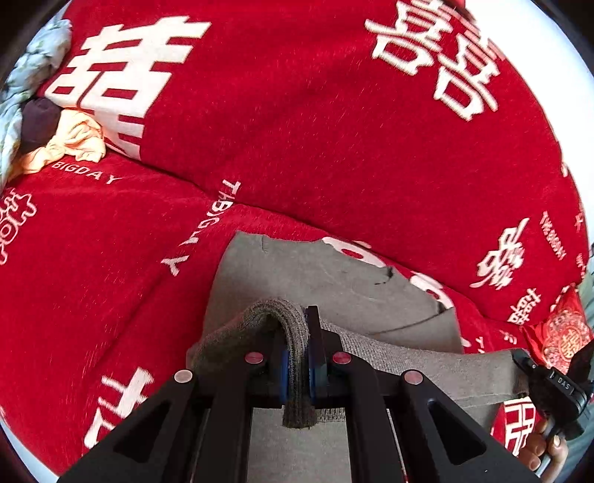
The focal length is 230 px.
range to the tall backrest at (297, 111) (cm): 27.2
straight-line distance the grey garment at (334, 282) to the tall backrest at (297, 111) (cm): 24.4
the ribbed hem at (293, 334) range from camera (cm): 9.0
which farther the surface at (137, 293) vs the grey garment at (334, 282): grey garment at (334, 282)
